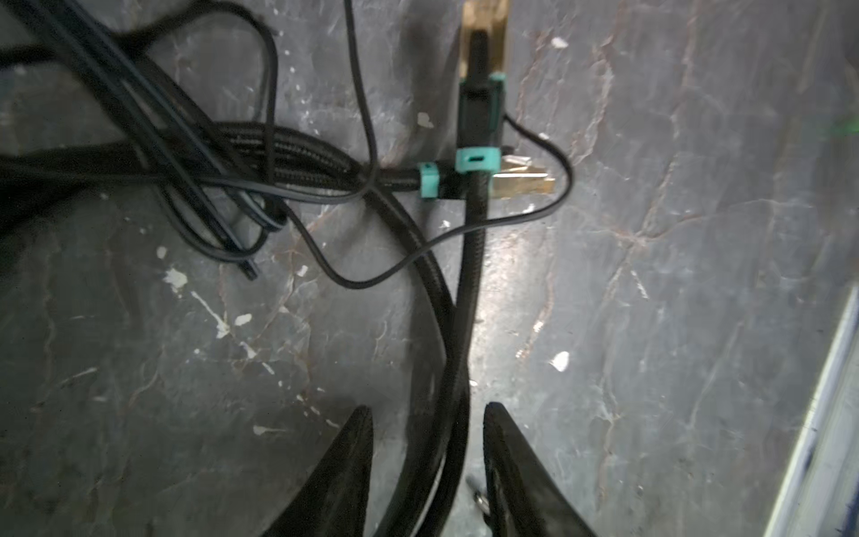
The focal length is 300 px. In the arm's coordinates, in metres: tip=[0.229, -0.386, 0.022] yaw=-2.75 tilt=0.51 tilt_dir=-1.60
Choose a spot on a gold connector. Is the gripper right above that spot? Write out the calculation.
Gold connector: at (522, 181)
Where the gripper would land: (425, 428)
Error right in the image ≈ 0.028 m
Error up in the image ≈ 0.072 m
Image right, in the arm's axes = (cos(yaw), sin(yaw)) = (cos(-2.75), sin(-2.75)) = (-0.924, -0.382)
Image up, in the arm's axes = (-sin(yaw), cos(yaw)) = (0.382, -0.924)
Move = error right × image right + error up × image up = 0.028 × (-0.924, -0.382) + 0.072 × (0.382, -0.924) = (0.002, -0.077) m
Goal = tip + move = (0.229, -0.386) + (0.002, -0.077) = (0.231, -0.463) m
Distance to move = √(0.002² + (-0.077)²) = 0.077 m
Lined up (within 0.02 m)? 0.077 ≥ 0.02, so no
